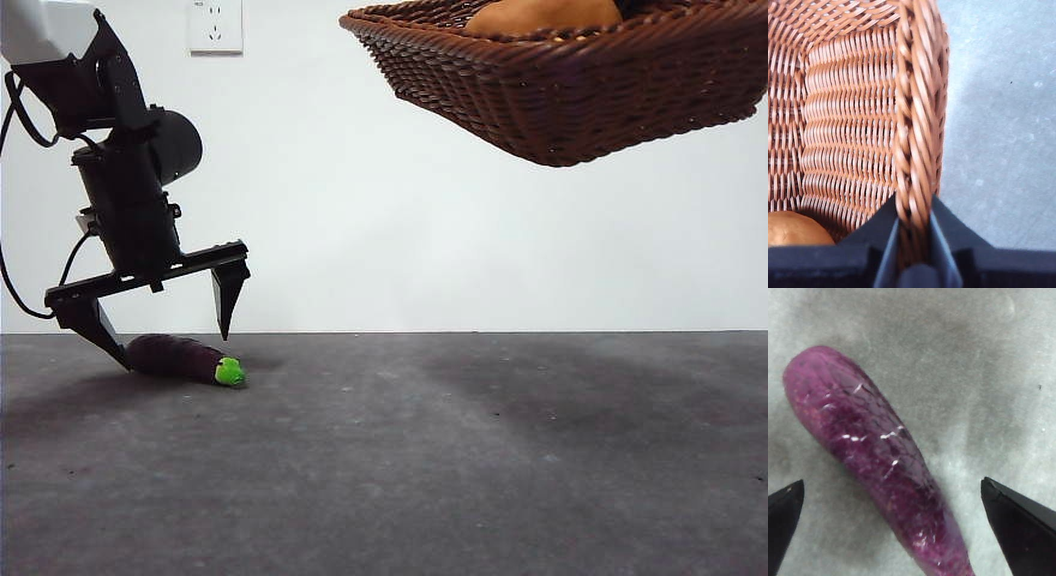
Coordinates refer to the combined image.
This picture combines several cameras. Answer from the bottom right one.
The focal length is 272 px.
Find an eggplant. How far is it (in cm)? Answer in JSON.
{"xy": [872, 456], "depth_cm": 12.1}
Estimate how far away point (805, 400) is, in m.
0.123
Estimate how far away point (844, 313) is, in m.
0.161
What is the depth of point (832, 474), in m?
0.154
